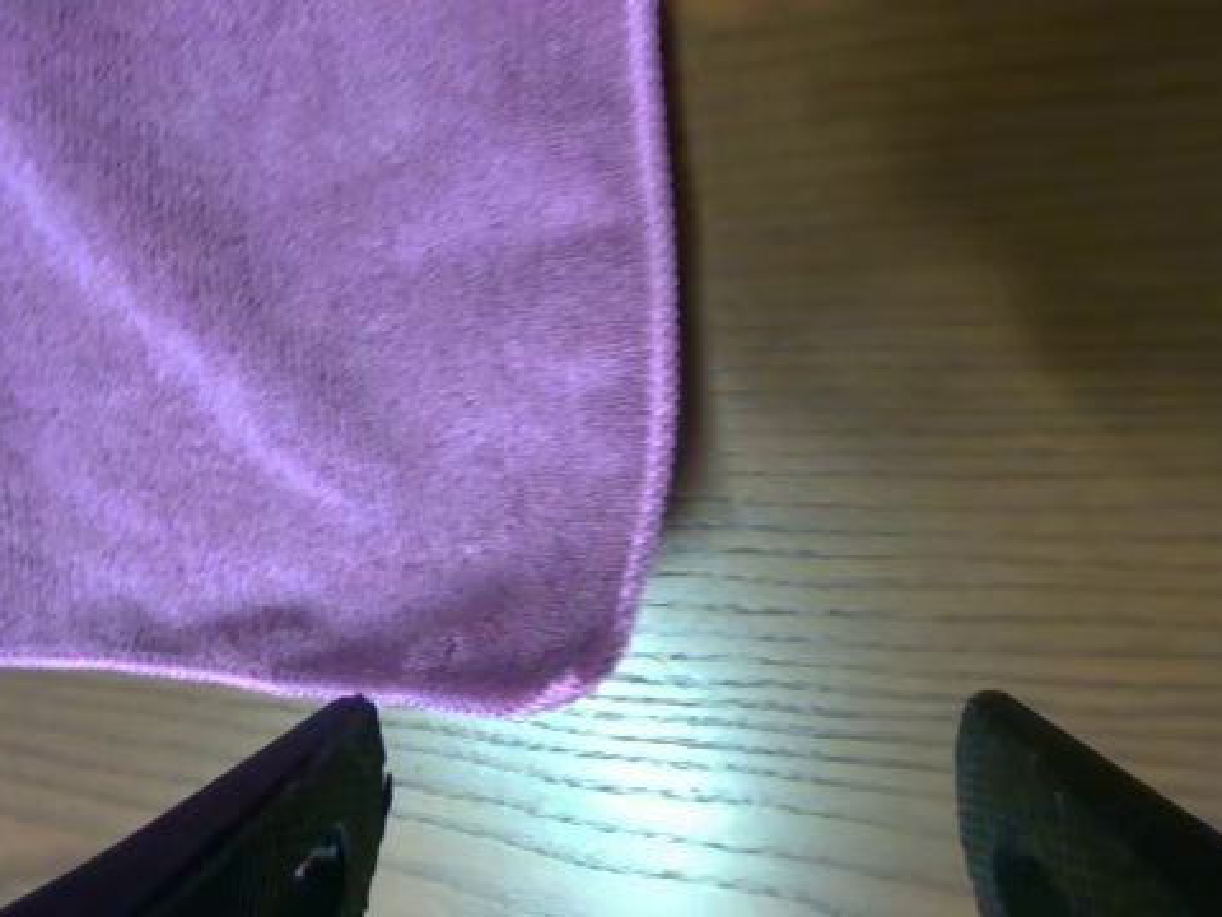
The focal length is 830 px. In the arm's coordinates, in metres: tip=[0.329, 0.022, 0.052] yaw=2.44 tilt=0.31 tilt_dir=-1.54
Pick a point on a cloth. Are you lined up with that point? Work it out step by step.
Cloth: at (263, 245)
Spot straight below the gripper: (732, 573)
Gap right in the image ≈ -0.091 m
Gap up in the image ≈ 0.061 m
Image right, in the arm's axes = (cos(yaw), sin(yaw)) = (cos(2.44), sin(2.44)) = (-0.764, 0.645)
Image up, in the arm's axes = (-sin(yaw), cos(yaw)) = (-0.645, -0.764)
Move = gap right × image right + gap up × image up = -0.091 × (-0.764, 0.645) + 0.061 × (-0.645, -0.764) = (0.030, -0.105) m
Target = tip + move = (0.329, 0.022) + (0.030, -0.105) = (0.359, -0.083) m
Length of the move = √(0.030² + (-0.105)²) = 0.109 m
Lined up (within 0.02 m)? 0.109 ≥ 0.02, so no
